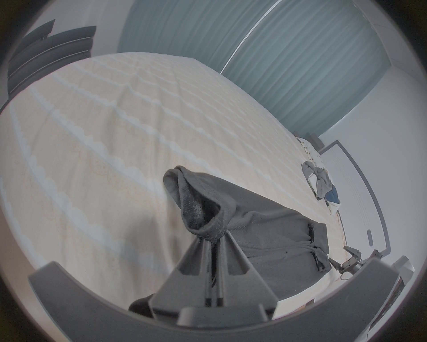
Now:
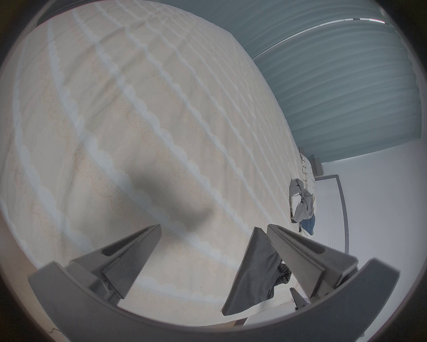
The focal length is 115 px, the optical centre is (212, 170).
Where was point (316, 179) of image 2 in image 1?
[320, 153]
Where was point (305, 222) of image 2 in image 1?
[329, 195]
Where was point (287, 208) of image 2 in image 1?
[309, 190]
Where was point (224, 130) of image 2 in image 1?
[244, 150]
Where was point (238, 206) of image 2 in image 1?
[278, 202]
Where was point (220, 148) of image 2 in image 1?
[249, 165]
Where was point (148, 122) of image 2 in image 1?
[202, 166]
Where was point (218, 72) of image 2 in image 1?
[214, 103]
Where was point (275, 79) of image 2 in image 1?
[247, 82]
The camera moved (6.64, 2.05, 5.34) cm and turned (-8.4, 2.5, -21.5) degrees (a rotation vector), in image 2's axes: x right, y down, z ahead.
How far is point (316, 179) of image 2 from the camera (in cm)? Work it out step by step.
In image 1: (320, 153)
Lens distortion: too large to triangulate
Estimated depth ≈ 124.1 cm
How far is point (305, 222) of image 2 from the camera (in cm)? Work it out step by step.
In image 1: (329, 195)
Lens distortion: too large to triangulate
Estimated depth ≈ 60.1 cm
